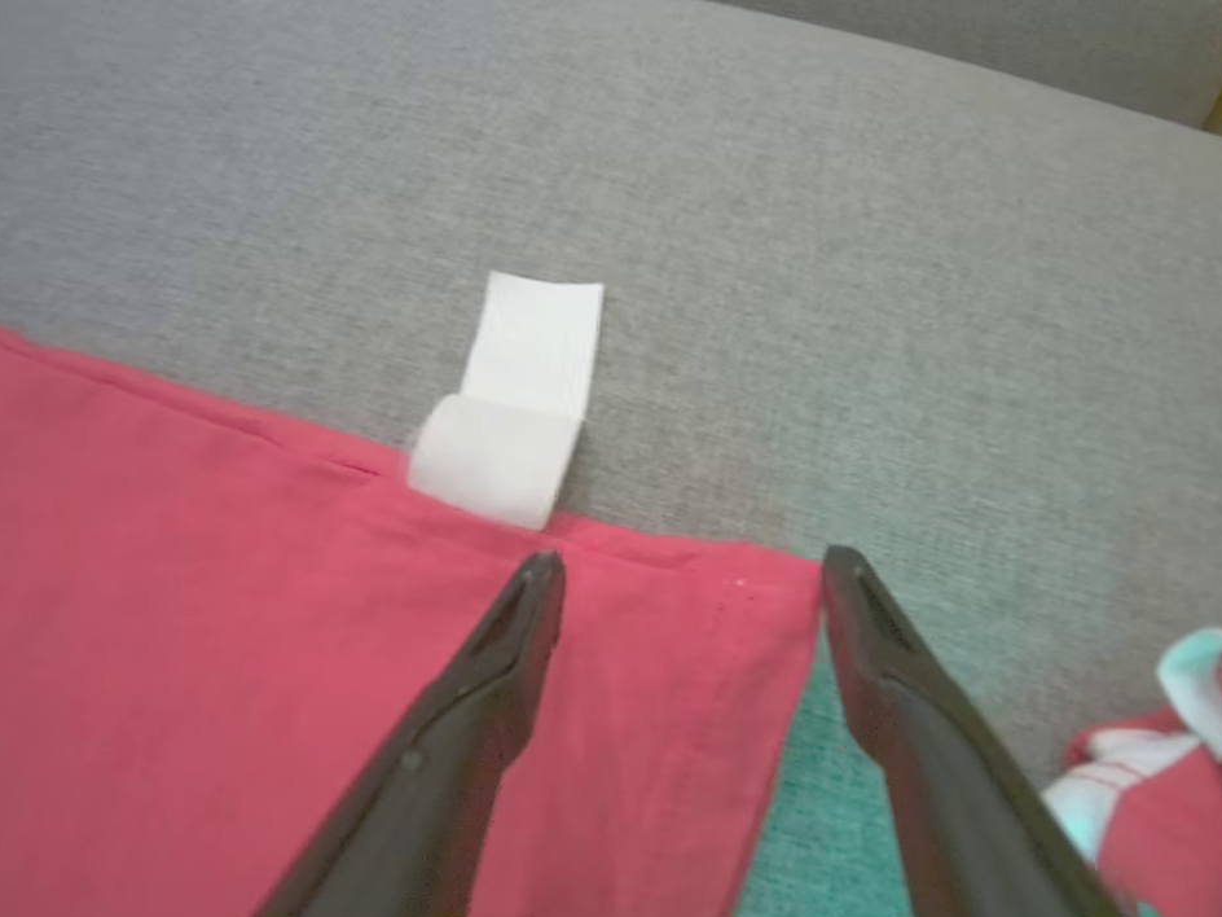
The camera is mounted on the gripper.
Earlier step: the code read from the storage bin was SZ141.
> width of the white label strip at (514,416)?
27 millimeters.
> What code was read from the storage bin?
SZ141
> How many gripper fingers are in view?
Two
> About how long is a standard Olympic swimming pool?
50 metres
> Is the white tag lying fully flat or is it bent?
Bent
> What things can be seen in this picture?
Red cloth, white tag, grey fabric surface, two dark gripper fingers, red and white fabric item
